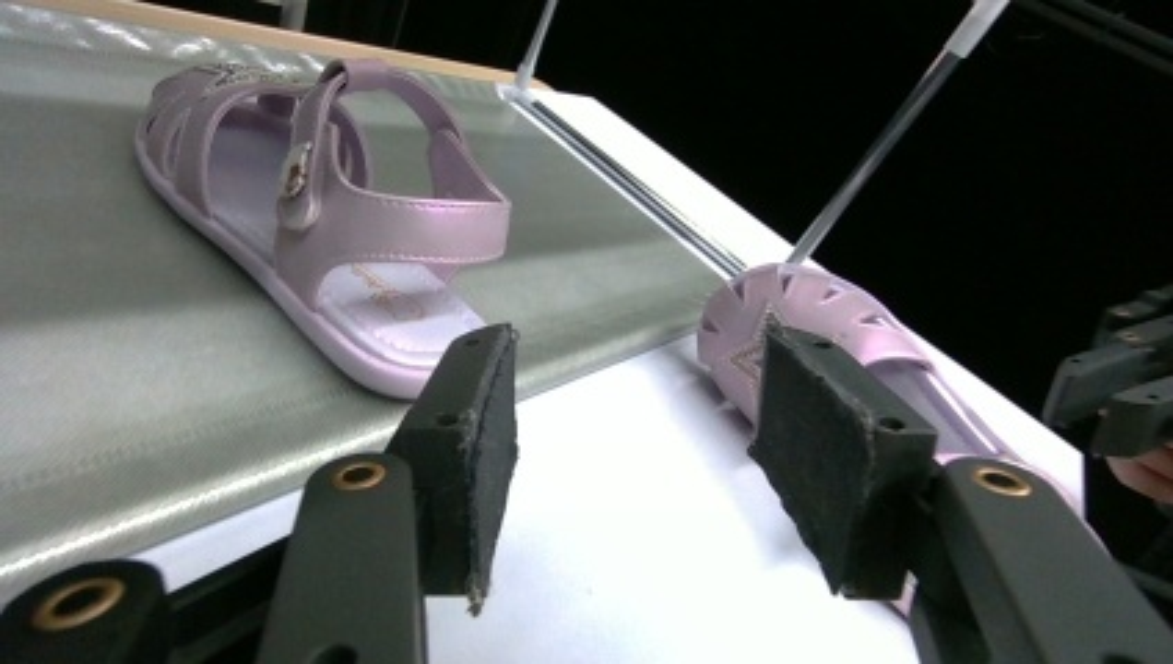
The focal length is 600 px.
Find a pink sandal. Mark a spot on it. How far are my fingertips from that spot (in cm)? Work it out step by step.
Where the fingertips would meet: pixel (637, 372), depth: about 11.4 cm
Pink sandal: pixel (250, 145), depth: about 23.2 cm
Ahead = object depth - fingertip depth = 23.2 - 11.4 = 11.8 cm
Right of the fingertips: about -14.0 cm
Down from the fingertips: about -8.0 cm
Distance = sqrt(ahead^2 + right^2 + down^2) = sqrt(11.8^2 + (-14.0)^2 + (-8.0)^2) = 20.0 cm
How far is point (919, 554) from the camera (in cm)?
7.0
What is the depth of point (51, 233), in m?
0.18
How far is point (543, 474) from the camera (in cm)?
19.4
